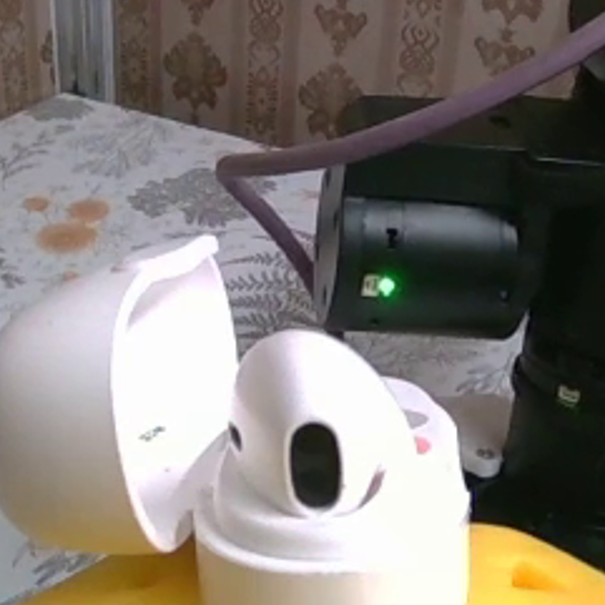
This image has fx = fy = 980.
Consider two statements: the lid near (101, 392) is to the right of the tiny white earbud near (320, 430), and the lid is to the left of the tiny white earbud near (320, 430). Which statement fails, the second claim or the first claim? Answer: The first claim
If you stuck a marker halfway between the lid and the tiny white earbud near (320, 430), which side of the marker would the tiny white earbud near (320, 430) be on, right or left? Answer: Right
